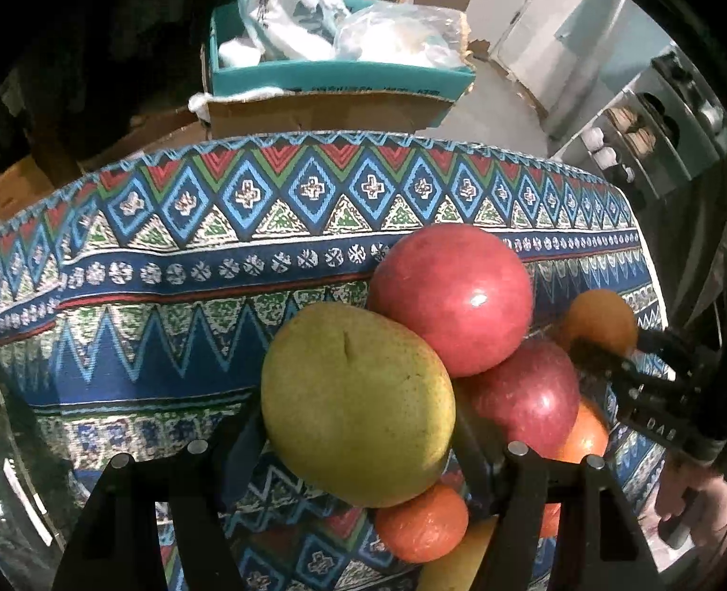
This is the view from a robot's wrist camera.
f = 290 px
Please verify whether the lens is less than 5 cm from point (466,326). no
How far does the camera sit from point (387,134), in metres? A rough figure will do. 0.17 m
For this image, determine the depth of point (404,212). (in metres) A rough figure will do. 0.17 m
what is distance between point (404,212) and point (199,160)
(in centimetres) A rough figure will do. 13 cm
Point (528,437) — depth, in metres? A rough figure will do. 0.10 m
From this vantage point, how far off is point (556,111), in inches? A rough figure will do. 37 in
